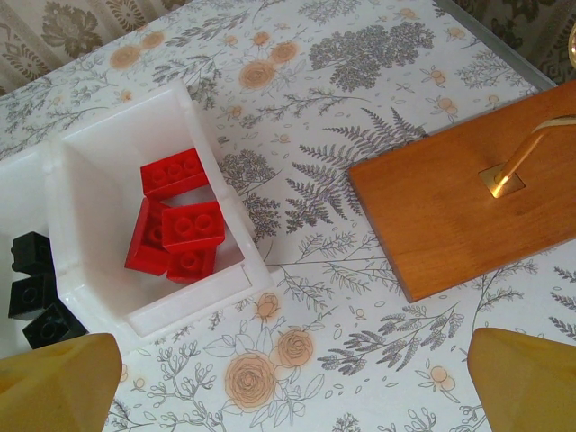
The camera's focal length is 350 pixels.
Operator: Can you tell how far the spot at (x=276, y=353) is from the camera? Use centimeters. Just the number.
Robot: 26.8
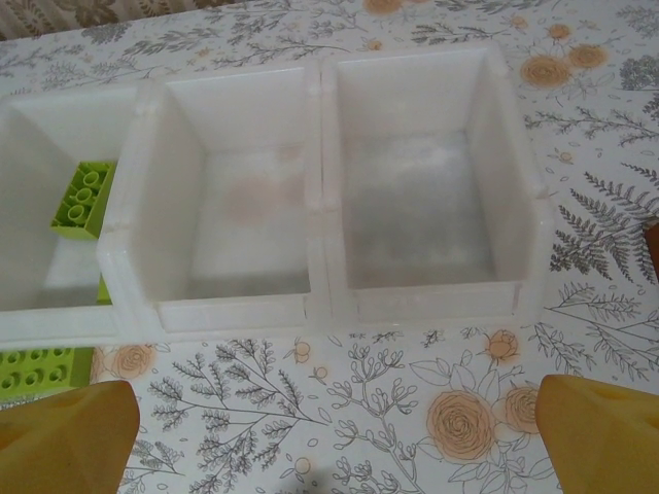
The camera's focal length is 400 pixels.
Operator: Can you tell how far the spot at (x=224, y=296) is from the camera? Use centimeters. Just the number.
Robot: 28.9
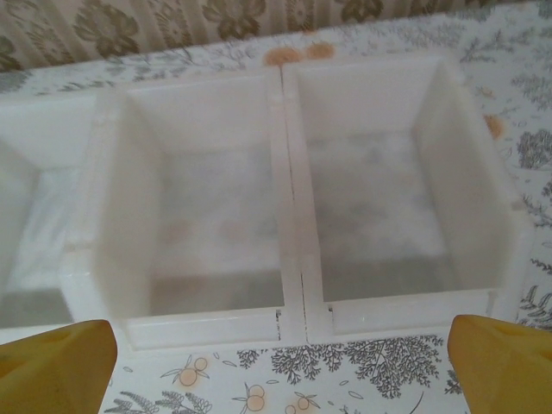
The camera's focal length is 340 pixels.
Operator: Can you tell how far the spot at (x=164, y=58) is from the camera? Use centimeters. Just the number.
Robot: 37.0
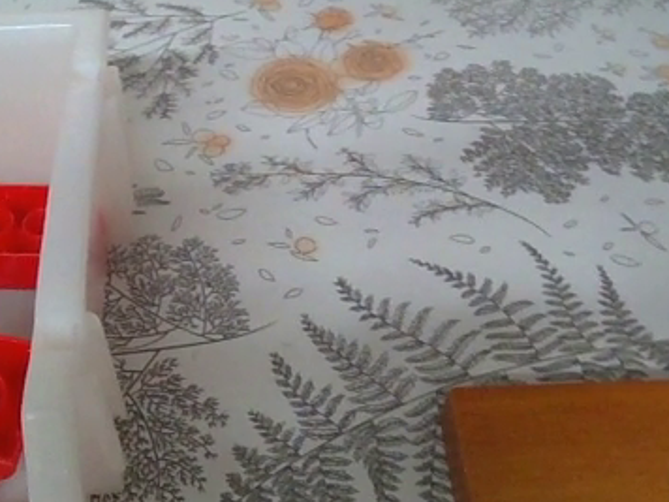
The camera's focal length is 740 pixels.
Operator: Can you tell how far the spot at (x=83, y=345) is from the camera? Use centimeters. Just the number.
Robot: 15.7
